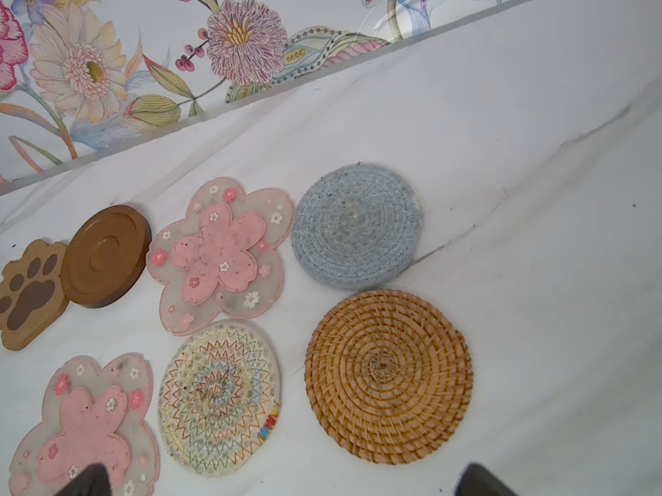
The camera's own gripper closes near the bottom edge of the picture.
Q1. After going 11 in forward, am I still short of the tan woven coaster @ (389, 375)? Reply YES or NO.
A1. NO

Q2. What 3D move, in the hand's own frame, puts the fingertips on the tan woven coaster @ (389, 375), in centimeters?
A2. right 7; down 7; forward 12

